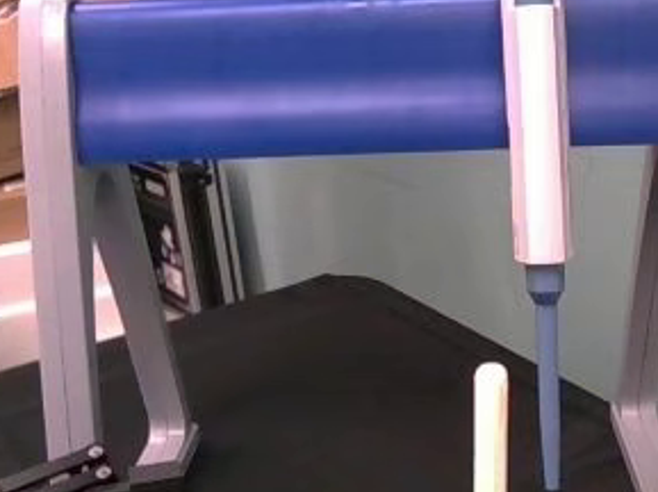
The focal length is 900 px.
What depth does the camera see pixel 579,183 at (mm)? 910mm.
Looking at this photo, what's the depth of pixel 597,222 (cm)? Approximately 90.4cm.
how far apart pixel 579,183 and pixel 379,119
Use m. Roughly 0.580m in a straight line.
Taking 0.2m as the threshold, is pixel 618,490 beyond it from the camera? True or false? True
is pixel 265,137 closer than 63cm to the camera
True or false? True
